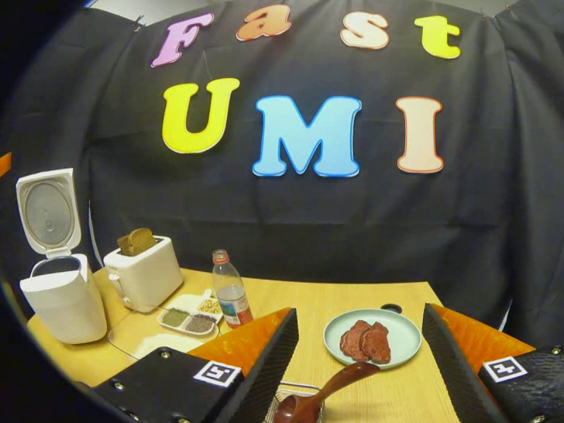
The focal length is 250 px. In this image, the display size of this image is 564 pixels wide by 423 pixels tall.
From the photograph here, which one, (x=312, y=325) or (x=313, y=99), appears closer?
(x=312, y=325)

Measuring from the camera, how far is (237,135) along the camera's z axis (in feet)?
2.634

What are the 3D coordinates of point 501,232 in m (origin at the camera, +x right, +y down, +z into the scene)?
(0.699, 0.089, 0.577)

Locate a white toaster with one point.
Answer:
(145, 276)

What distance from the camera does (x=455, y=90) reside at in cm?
58.5

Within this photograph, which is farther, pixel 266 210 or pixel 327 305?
pixel 266 210

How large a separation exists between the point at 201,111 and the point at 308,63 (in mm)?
419

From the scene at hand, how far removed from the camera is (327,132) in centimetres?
72.7

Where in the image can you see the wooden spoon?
(324, 390)

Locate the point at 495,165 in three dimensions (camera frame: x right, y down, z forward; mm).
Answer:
(679, -175, 579)

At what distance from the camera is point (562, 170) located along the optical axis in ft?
1.132

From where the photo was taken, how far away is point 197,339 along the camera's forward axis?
44.3 cm

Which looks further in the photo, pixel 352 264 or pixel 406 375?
pixel 352 264

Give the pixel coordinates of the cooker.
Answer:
(63, 301)

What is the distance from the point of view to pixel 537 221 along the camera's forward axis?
43.9 cm

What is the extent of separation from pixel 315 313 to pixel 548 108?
98.3 centimetres

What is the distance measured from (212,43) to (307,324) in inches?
44.52

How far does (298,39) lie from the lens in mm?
695

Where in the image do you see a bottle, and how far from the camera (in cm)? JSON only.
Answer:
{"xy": [232, 299], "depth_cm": 44.3}

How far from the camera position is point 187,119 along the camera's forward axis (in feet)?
2.743

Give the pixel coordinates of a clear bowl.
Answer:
(154,343)

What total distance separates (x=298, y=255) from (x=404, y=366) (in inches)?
21.11
